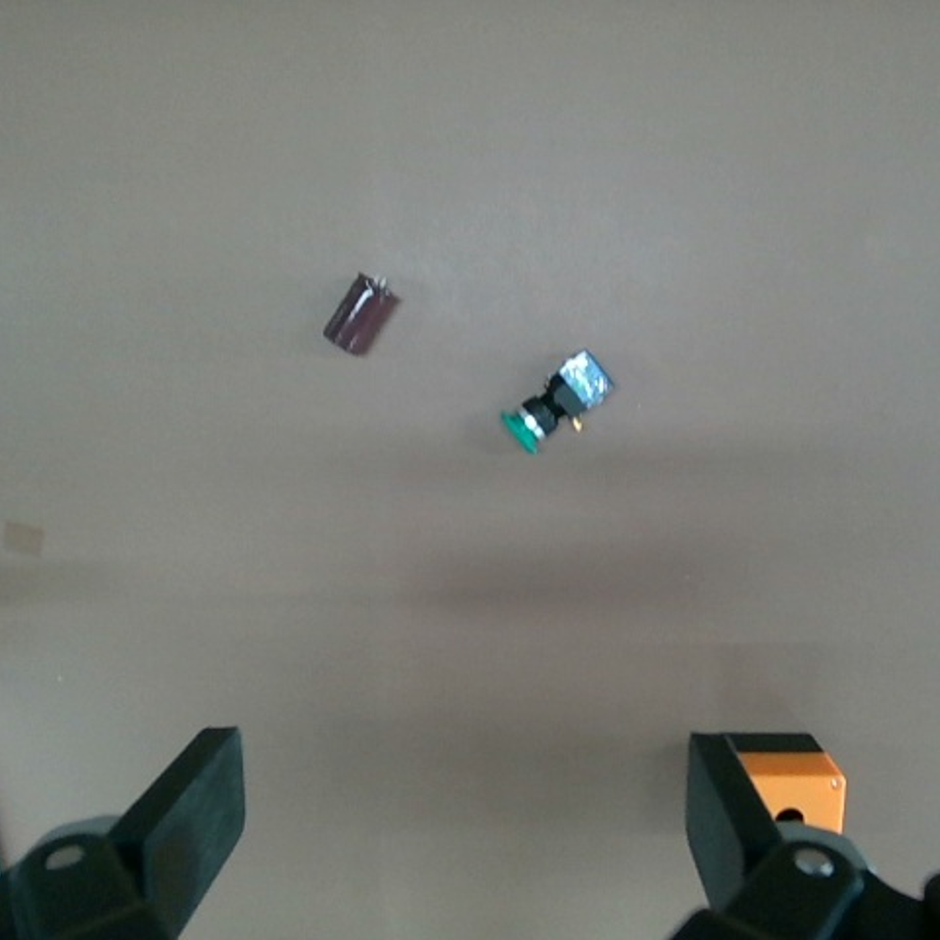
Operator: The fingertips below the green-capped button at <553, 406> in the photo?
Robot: Yes.
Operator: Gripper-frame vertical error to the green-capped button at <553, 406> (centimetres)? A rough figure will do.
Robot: 6 centimetres up.
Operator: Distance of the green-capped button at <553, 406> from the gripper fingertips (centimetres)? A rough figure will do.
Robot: 39 centimetres.
